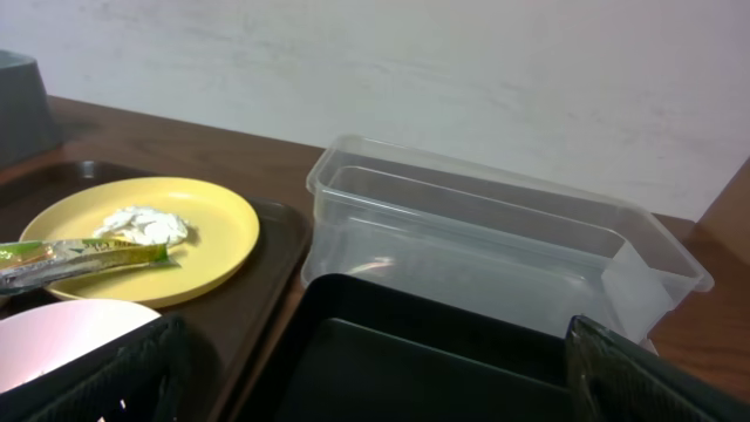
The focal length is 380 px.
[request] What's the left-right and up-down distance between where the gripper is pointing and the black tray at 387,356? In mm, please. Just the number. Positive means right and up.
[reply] 11, -154
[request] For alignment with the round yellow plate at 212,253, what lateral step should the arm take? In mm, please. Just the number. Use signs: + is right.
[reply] -148
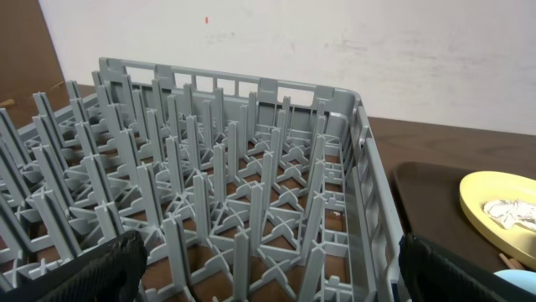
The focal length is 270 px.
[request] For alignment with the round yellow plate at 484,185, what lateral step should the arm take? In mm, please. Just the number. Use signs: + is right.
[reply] 316
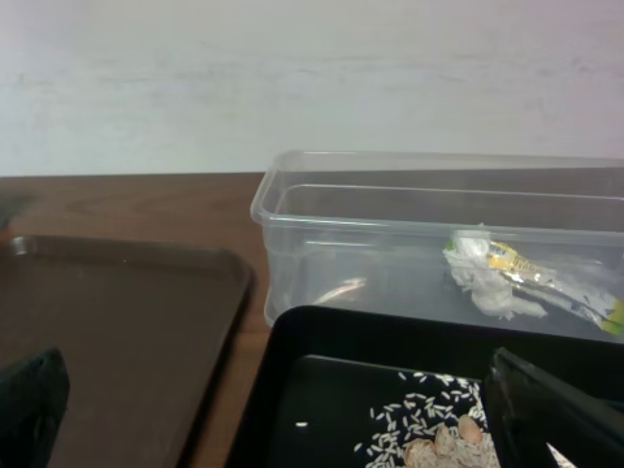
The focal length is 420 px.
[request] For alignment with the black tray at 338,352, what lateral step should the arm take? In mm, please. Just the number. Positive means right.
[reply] 50
